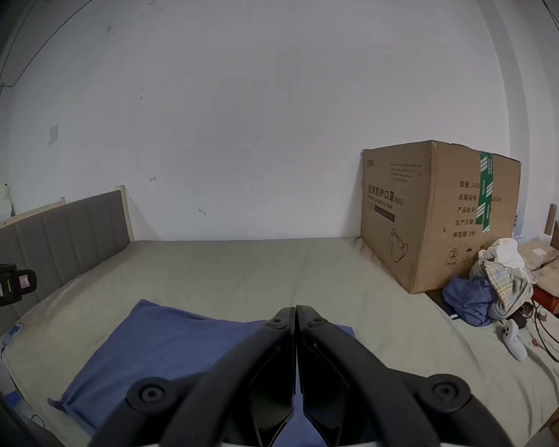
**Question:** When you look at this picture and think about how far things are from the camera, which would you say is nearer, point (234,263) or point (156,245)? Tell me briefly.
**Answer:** It looks like point (234,263) is nearer.

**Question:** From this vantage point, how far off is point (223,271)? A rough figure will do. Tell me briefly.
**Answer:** It's about 82 centimeters away.

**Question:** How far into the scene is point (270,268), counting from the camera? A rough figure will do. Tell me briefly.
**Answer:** Close to 83 centimeters.

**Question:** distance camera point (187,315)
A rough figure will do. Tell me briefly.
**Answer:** 54 centimeters, roughly.

